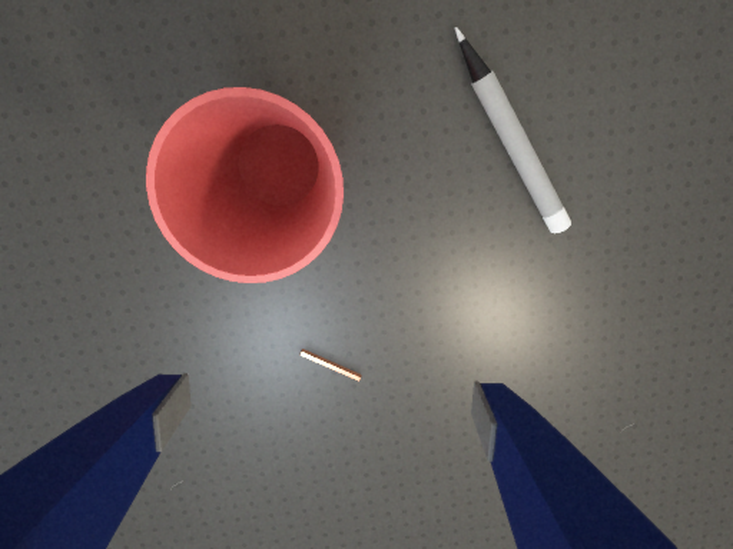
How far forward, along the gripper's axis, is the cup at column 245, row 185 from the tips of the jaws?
15.0 centimeters

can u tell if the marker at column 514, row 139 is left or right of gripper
Right

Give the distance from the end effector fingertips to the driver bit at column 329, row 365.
16.9 centimeters

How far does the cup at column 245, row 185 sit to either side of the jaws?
Left 6.0 centimeters

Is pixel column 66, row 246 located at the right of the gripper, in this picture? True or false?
False

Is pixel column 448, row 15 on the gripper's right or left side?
Right

